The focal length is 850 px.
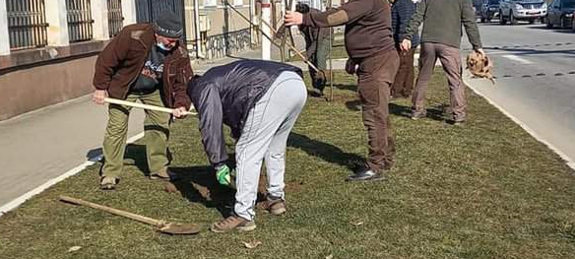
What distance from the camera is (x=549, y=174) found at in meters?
6.99

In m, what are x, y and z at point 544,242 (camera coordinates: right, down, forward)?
(1.58, 0.70, 5.13)

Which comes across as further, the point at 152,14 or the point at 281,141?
the point at 152,14

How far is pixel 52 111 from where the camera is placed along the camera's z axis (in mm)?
11827

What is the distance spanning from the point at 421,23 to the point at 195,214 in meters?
5.15

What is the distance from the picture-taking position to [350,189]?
661 cm

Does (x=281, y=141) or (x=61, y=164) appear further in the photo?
(x=61, y=164)

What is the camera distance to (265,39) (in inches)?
614

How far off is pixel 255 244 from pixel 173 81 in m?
1.90

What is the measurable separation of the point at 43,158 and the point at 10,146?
783 millimetres

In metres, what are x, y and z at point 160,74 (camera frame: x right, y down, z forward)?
(-1.04, -0.45, 7.01)

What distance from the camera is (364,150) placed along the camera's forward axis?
8365 mm

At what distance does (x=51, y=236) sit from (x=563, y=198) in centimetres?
365

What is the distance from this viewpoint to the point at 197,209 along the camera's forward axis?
6.27 m

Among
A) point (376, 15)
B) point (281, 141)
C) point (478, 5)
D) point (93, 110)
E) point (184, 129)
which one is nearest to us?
point (281, 141)

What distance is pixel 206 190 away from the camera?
6.69m

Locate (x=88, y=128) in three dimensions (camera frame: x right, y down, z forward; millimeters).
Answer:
(-2433, -12, 10455)

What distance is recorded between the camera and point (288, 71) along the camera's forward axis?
546 cm

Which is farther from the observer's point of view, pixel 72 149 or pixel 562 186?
pixel 72 149

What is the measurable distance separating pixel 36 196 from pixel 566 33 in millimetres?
28291

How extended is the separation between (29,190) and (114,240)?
1973mm

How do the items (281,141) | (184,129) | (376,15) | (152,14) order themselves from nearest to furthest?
(281,141)
(376,15)
(184,129)
(152,14)

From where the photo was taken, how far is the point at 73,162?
8.35m
